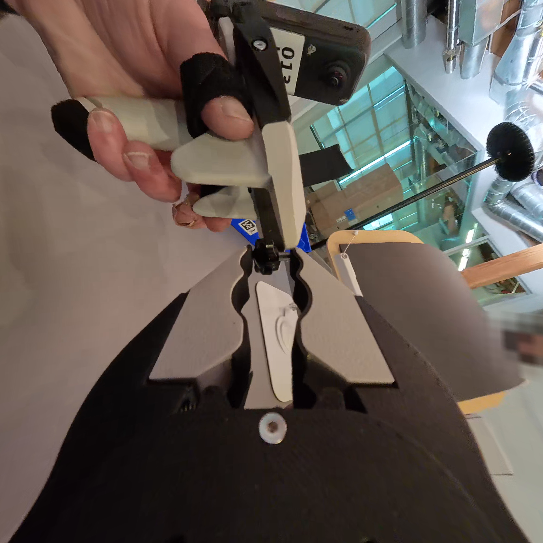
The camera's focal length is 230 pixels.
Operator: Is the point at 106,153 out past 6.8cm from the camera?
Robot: yep
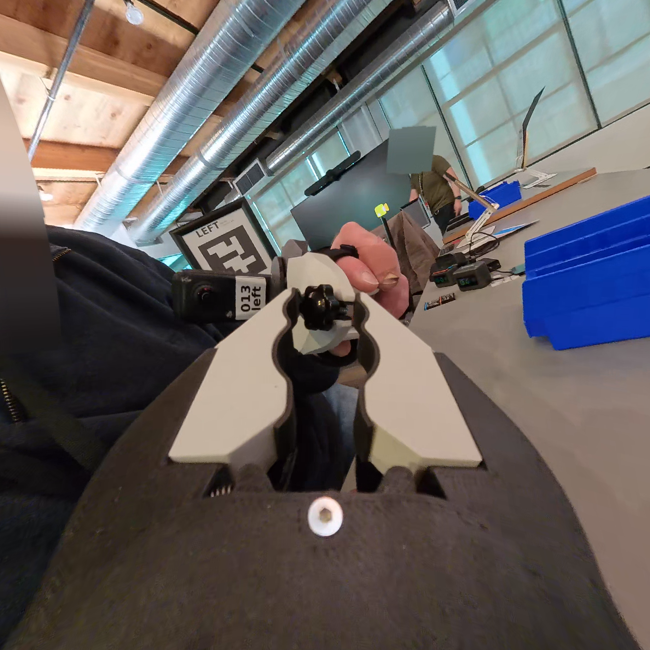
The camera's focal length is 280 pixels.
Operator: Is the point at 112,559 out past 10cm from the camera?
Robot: nope
